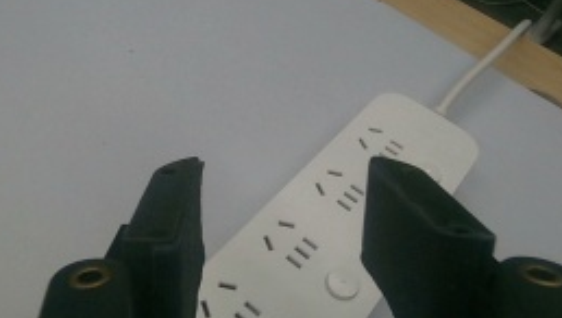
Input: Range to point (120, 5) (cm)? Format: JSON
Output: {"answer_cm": 35.7}
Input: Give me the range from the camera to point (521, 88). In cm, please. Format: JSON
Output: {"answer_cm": 37.0}
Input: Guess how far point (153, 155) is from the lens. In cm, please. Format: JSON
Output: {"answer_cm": 27.3}
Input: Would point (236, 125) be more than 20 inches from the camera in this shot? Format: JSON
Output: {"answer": false}
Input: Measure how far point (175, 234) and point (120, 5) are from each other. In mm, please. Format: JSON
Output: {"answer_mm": 331}
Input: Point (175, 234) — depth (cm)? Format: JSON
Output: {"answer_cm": 7.2}
